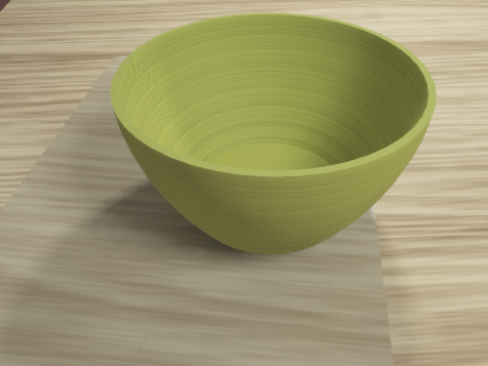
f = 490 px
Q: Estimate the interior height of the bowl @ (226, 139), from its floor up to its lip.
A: 10.3 cm
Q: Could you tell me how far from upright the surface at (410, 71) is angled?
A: 5 deg
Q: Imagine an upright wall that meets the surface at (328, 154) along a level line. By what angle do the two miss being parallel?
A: 33 deg
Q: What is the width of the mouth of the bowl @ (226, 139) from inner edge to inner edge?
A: 19.9 cm
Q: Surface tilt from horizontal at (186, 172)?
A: 85 deg
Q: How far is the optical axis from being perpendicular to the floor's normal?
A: 42 deg
